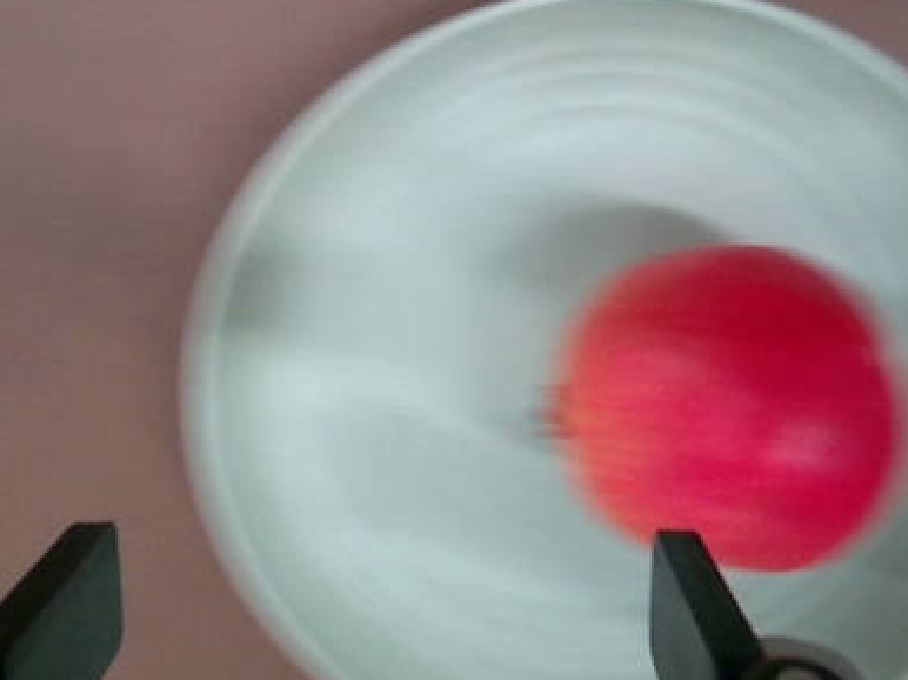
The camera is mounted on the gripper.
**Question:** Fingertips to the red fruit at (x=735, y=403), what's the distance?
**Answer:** I estimate 81mm.

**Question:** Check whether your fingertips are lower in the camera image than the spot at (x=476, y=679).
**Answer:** No.

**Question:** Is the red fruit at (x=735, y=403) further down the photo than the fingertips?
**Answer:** No.

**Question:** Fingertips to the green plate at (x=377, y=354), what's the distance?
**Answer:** I estimate 99mm.

